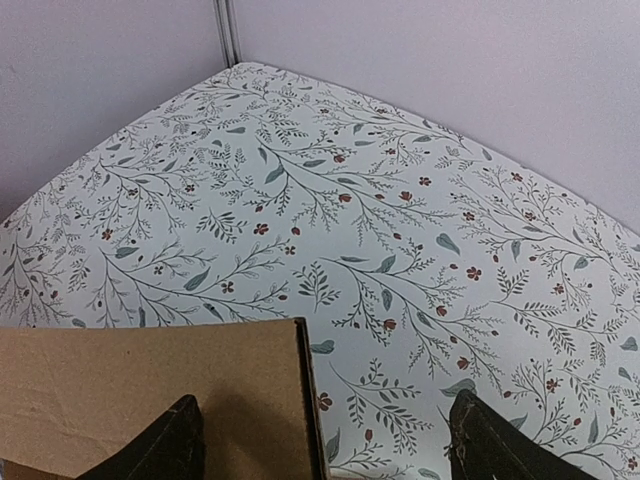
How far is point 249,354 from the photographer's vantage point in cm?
10.7

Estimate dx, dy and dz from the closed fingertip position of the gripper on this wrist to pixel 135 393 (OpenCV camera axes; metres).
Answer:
(-0.066, 0.001, 0.005)

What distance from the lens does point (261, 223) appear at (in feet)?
1.255

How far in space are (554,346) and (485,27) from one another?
1.293 feet

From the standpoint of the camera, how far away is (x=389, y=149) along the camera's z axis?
46.1cm

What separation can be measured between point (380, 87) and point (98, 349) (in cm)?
55.3

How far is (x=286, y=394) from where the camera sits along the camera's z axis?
9.9 cm

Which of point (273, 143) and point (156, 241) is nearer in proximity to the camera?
point (156, 241)

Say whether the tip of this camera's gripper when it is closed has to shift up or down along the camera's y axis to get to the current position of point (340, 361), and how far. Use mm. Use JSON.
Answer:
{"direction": "down", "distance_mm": 54}

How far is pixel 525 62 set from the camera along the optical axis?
13.74 inches

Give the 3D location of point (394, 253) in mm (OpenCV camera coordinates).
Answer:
(77, 16, 352)

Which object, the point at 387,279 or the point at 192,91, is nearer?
the point at 387,279

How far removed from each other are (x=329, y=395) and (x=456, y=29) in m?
0.470

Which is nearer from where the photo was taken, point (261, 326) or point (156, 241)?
point (261, 326)

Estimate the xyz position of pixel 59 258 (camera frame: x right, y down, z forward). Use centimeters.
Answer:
(-34.4, 2.7, 35.7)

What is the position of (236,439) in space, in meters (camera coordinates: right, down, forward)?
(-0.026, 0.062, 0.090)

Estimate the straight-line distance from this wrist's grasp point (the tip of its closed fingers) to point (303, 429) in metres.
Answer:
0.008

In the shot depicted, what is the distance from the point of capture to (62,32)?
1.250 feet

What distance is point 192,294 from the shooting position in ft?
1.070

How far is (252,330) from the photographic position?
112 millimetres

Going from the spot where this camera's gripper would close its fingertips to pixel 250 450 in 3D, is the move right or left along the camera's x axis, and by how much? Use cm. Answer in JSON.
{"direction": "left", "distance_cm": 2.3}

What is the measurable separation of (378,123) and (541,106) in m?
0.247

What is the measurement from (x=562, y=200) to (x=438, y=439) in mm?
365

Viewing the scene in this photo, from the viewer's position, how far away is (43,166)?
1.553 feet

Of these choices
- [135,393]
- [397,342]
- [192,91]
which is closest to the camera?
[135,393]

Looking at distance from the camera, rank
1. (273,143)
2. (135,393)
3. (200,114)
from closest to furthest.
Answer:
(135,393)
(273,143)
(200,114)
